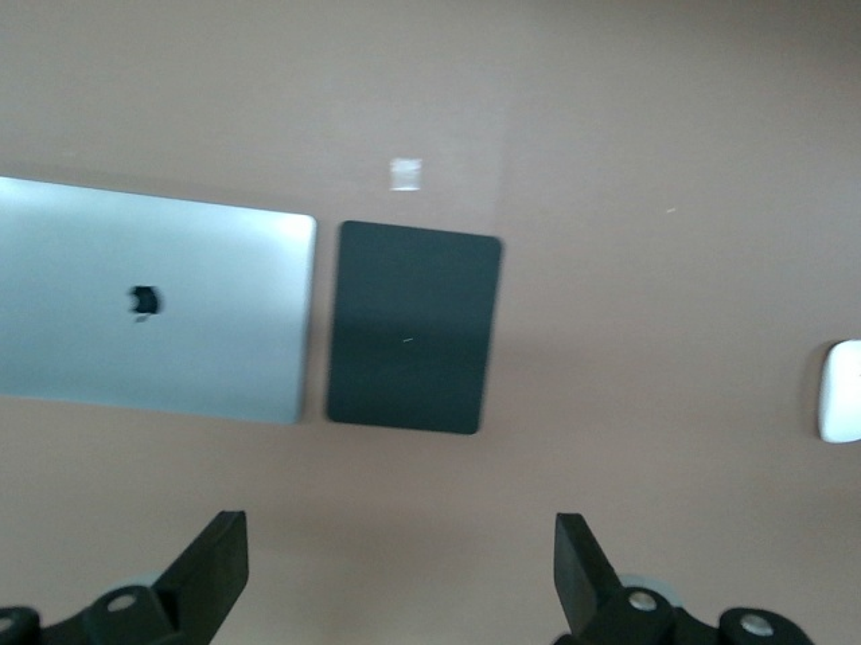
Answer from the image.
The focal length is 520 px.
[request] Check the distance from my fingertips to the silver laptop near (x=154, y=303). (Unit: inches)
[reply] 17.1 inches.
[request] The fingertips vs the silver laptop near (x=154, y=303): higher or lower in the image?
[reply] Lower.
